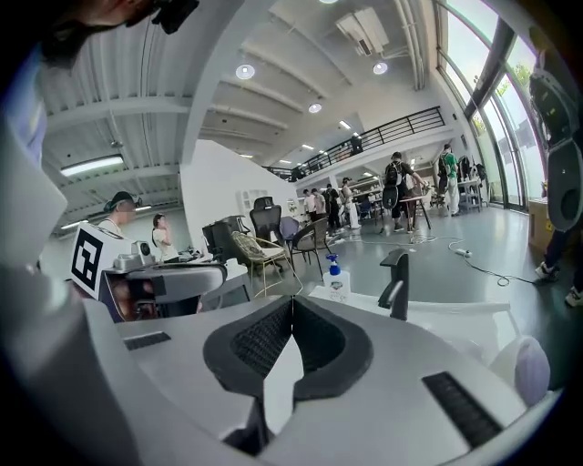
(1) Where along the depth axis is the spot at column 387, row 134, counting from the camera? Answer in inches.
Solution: The camera is 162.1 inches from the spot at column 387, row 134.
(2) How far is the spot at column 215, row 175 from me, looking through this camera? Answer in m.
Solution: Maybe 3.227 meters.
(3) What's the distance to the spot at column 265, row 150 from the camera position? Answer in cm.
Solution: Roughly 803.4 centimeters from the viewpoint.
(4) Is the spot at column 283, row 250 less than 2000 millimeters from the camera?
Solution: yes
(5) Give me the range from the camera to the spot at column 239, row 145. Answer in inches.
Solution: 270.2 inches from the camera.
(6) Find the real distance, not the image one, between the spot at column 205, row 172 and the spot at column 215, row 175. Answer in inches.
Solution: Close to 12.7 inches.
